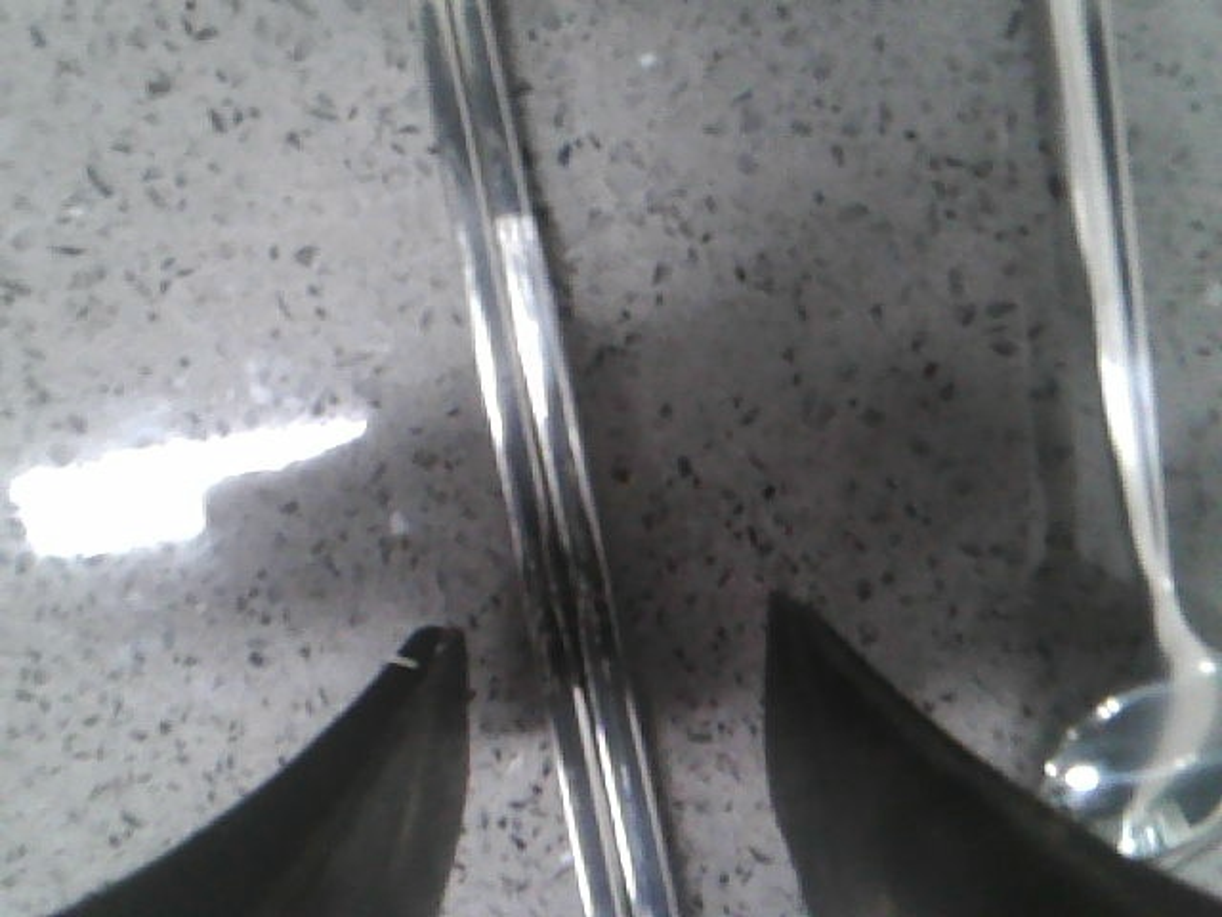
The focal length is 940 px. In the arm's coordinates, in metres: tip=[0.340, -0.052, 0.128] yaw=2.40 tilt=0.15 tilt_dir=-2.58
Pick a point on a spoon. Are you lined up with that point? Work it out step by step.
Spoon: at (1135, 768)
Going straight down, the gripper lands at: (623, 643)
Offset right in the image ~ 0.077 m
Offset up in the image ~ -0.025 m
Image right, in the arm's axes = (cos(yaw), sin(yaw)) = (cos(2.40), sin(2.40)) = (-0.737, 0.675)
Image up, in the arm's axes = (-sin(yaw), cos(yaw)) = (-0.675, -0.737)
Move = offset right * image right + offset up * image up = 0.077 * (-0.737, 0.675) + (-0.025) * (-0.675, -0.737) = (-0.040, 0.070) m
Goal = tip + move = (0.340, -0.052) + (-0.040, 0.070) = (0.300, 0.018) m
Distance to move = sqrt((-0.040)**2 + 0.070**2) = 0.081 m
Lined up (within 0.02 m)? 0.081 >= 0.02, so no
